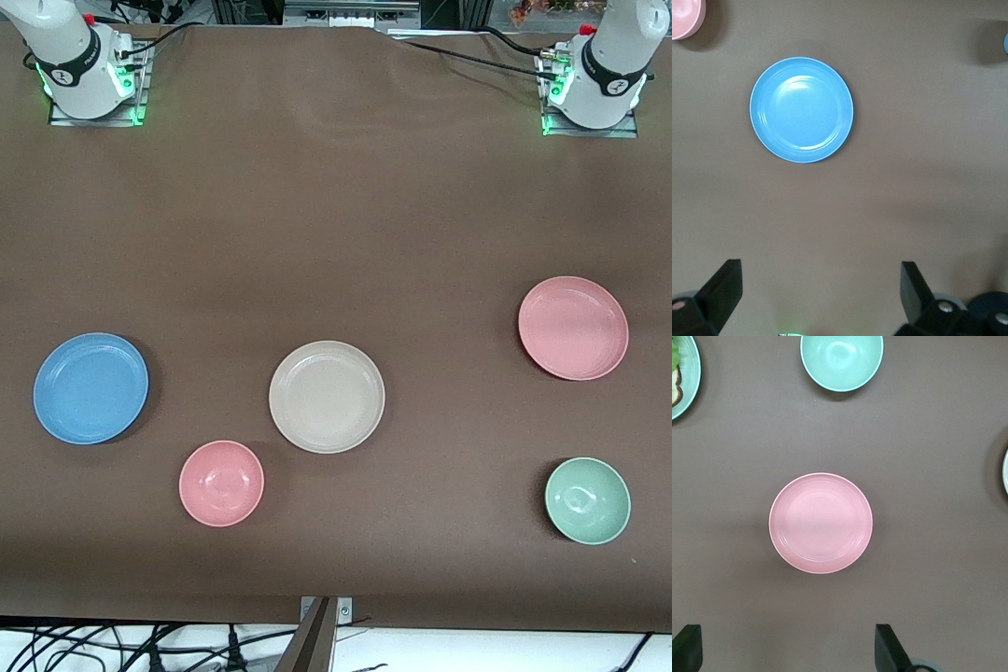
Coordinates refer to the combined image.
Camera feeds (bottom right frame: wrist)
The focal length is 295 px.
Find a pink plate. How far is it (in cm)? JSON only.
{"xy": [820, 523], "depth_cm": 57.9}
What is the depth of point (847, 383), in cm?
51.5
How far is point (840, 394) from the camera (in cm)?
53.6
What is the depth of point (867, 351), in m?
0.502
